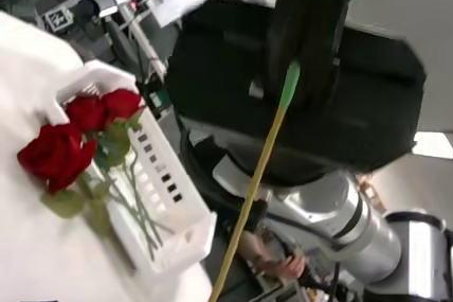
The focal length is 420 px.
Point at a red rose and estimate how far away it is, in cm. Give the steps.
Location: (58, 157)
Edges: (37, 176), (79, 131)
Apparent size = √((79 − 37)² + (176 − 131)²) = 62 px
Actual size ≈ 7.7 cm
Distance = focal length × actual size ÷ apparent size = 420 × 7.7 ÷ 62 = 52.2 cm
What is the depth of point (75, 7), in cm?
193.8
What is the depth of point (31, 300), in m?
0.408
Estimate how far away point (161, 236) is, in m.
0.836
